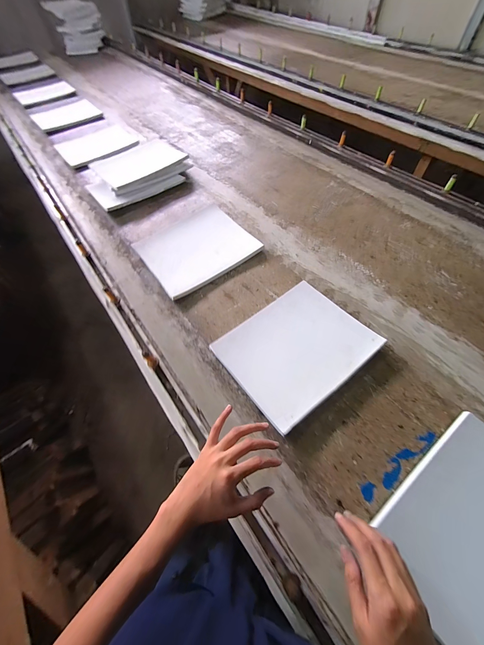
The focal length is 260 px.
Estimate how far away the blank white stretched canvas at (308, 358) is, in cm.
51.8
